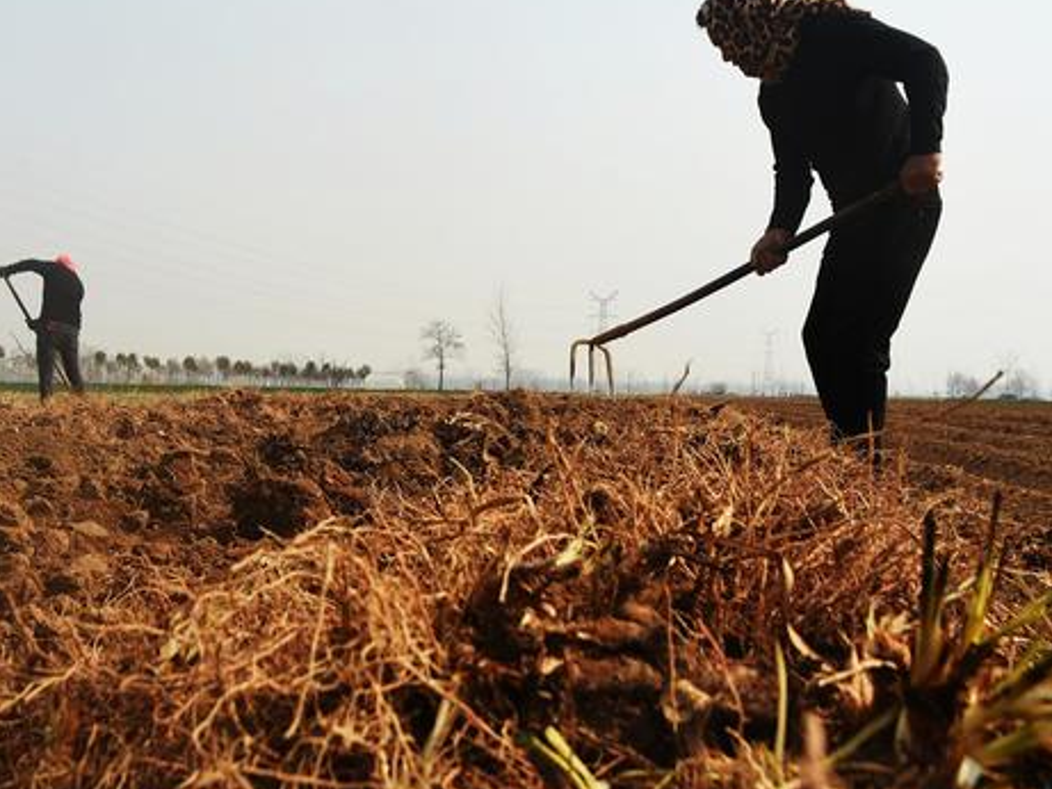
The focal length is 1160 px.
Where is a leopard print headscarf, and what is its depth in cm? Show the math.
Pixel: (761, 23)
Opposite edges: (699, 26), (850, 10)
Span in pixels = sqrt((850 - 699)**2 + (26 - 10)**2) = 152 px
True span ~ 47.2 cm
Distance from the camera = focal length * true span / span in pixels = 1160 * 47.2 / 152 = 360.2 cm
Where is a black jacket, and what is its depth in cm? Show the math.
Pixel: (850, 110)
Opposite edges: (770, 226), (907, 35)
Span in pixels = sqrt((907 - 770)**2 + (226 - 35)**2) = 235 px
True span ~ 72.4 cm
Distance from the camera = focal length * true span / span in pixels = 1160 * 72.4 / 235 = 357.4 cm
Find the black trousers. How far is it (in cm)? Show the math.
Pixel: (866, 311)
Opposite edges: (831, 434), (895, 201)
Span in pixels = sqrt((895 - 831)**2 + (434 - 201)**2) = 242 px
True span ~ 73.1 cm
Distance from the camera = focal length * true span / span in pixels = 1160 * 73.1 / 242 = 350.4 cm
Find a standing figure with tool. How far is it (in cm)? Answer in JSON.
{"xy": [850, 160], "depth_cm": 361.9}
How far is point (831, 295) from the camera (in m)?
3.573
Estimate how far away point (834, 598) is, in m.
2.124
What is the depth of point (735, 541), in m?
2.165
